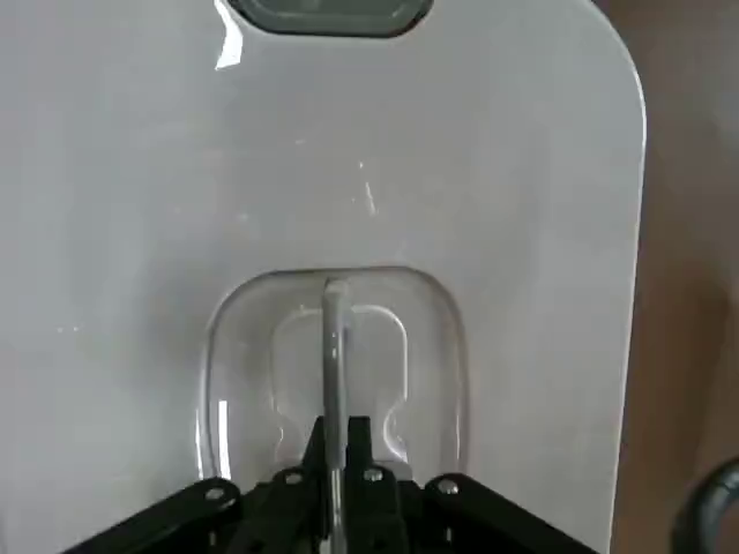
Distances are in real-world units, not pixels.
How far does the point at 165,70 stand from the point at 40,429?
0.118m

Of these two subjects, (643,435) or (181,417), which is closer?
(181,417)

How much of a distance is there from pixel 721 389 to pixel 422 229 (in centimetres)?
38.5

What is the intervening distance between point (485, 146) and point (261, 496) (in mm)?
127

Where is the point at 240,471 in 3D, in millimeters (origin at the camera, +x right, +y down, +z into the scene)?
(-48, 71, 163)

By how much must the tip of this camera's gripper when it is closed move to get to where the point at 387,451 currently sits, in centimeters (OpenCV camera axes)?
(1.5, 1.2, 1.5)

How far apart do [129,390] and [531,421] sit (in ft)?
0.480

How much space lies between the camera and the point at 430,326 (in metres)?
0.166

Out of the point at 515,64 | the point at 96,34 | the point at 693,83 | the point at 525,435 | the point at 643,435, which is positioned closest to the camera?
the point at 96,34

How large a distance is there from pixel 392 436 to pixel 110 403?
9.8 centimetres

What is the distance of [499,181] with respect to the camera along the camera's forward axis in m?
0.157

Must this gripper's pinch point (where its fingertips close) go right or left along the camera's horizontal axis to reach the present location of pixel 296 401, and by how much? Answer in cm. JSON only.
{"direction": "left", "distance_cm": 1.8}

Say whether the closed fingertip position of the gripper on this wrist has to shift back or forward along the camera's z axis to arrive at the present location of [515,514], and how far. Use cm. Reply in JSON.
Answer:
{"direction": "back", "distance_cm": 6.3}

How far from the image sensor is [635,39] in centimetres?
31.7

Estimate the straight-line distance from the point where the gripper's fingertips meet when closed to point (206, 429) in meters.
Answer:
0.050

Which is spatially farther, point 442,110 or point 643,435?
point 643,435

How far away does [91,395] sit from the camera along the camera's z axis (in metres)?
0.142

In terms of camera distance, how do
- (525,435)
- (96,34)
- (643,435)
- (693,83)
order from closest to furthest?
(96,34)
(525,435)
(693,83)
(643,435)

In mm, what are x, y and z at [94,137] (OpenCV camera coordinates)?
(-82, -42, 132)

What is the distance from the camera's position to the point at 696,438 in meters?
0.390

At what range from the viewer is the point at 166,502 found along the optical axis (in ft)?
0.327

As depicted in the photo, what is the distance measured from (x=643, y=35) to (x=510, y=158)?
255 millimetres

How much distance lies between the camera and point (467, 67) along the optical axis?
148mm

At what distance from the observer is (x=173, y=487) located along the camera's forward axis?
15.6cm

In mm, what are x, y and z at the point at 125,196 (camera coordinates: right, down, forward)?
(-75, -25, 136)

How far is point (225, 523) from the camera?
9.5 centimetres

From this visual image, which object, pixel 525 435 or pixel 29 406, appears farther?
pixel 525 435
